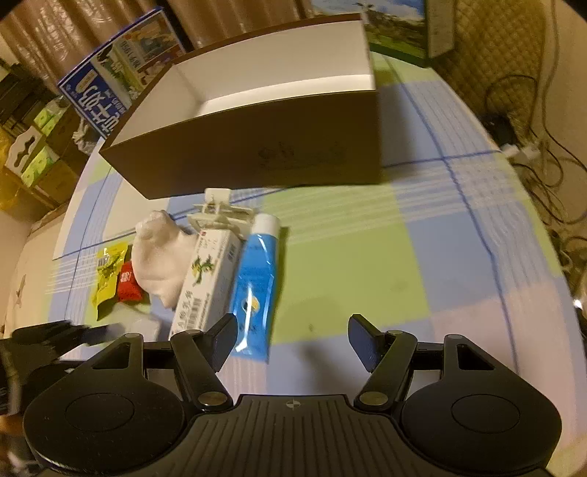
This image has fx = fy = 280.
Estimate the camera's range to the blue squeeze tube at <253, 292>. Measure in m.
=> 0.254 m
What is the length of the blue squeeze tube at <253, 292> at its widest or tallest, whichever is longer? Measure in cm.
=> 14.0 cm
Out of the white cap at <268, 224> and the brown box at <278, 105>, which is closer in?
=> The brown box
